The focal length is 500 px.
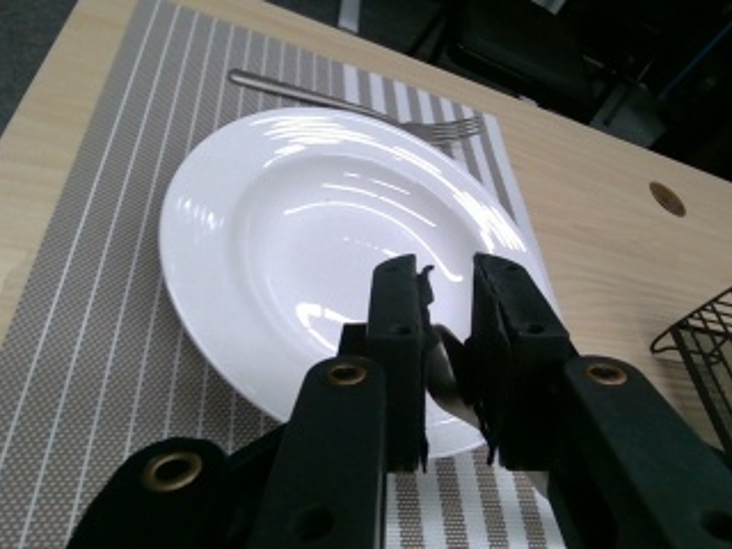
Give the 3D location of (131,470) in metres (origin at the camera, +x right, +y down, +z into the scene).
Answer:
(-0.027, 0.022, 0.058)

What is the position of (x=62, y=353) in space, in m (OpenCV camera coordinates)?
(-0.122, 0.032, 0.208)

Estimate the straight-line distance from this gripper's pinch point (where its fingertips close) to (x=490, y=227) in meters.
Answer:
0.209

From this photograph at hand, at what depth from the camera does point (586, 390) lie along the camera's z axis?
0.217 feet

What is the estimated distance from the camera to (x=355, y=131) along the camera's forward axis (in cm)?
30.6

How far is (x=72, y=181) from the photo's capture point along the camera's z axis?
0.254 meters

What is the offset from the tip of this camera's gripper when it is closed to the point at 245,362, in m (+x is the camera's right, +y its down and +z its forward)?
(-0.066, 0.028, 0.087)

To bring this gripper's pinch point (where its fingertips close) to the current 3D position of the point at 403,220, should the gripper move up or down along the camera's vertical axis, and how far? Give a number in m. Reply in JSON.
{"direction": "up", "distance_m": 0.040}

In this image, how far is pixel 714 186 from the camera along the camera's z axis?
585 millimetres

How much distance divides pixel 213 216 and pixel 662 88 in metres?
2.696

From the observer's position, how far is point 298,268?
0.877 feet

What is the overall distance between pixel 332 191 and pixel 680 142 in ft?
5.489

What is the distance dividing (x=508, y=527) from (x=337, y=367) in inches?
8.16

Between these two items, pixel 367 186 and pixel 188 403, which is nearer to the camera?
pixel 188 403

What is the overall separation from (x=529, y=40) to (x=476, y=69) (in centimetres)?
19.6

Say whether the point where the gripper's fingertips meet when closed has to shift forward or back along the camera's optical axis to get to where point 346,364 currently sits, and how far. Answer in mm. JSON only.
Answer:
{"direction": "back", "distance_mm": 38}

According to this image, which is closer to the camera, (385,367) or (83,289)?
(385,367)

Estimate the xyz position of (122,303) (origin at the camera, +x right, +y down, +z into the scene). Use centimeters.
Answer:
(-10.8, 1.3, 22.8)

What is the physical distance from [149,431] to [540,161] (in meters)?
0.386

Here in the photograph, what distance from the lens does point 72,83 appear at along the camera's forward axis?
289mm

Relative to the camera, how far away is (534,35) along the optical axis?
1.192 meters

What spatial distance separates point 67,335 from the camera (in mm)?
213

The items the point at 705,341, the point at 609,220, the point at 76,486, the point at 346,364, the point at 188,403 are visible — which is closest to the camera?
the point at 346,364

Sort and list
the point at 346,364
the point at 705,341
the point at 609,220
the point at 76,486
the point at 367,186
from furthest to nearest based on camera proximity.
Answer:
the point at 609,220 → the point at 705,341 → the point at 367,186 → the point at 76,486 → the point at 346,364

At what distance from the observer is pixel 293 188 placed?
11.23 inches

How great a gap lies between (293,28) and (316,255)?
235 mm

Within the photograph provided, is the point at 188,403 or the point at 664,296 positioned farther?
the point at 664,296
